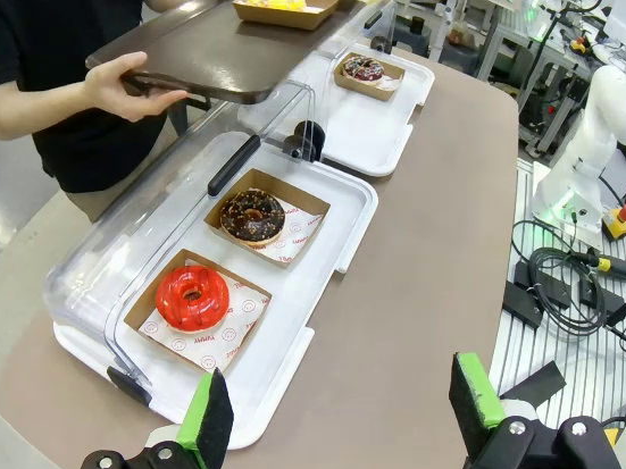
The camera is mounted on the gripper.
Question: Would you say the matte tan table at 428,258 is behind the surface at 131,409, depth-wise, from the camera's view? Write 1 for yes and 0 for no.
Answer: 1

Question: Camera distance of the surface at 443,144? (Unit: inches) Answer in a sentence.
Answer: The z-distance from the camera to the surface at 443,144 is 31.8in.

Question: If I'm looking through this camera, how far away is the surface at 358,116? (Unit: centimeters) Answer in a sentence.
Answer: From the lens, the surface at 358,116 is about 81.2cm away.

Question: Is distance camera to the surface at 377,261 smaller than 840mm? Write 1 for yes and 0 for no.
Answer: 1

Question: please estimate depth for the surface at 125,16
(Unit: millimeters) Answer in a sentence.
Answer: The surface at 125,16 sits 604mm from the camera.

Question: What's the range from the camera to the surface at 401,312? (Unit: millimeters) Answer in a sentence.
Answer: Along the camera's viewing axis, the surface at 401,312 is 561mm out.

